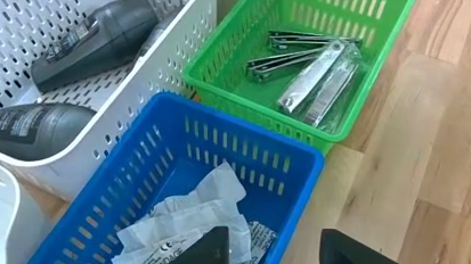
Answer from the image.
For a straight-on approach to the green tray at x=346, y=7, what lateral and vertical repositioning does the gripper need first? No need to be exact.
right 3 inches and up 4 inches

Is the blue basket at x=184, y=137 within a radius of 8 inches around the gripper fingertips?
yes

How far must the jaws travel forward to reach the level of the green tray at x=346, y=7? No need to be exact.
approximately 9 inches

